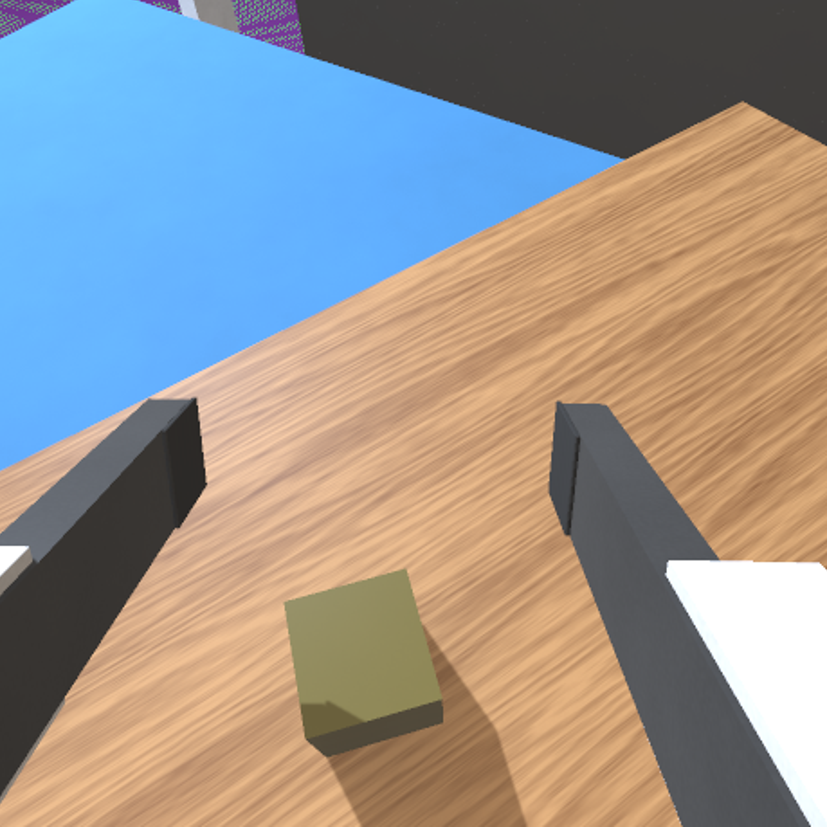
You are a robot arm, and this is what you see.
Going 9 centimetres along the direction the fingers point: short of pixel column 236, row 222 still? Write 1 for yes and 0 for no.

1

left/right distance from the fingertips to pixel column 236, row 222
Measure in cm. Spell it out.

Nine centimetres to the left.

Tell the distance of the fingers tips to the cube. Measure in cm. Spell it out.

Six centimetres.

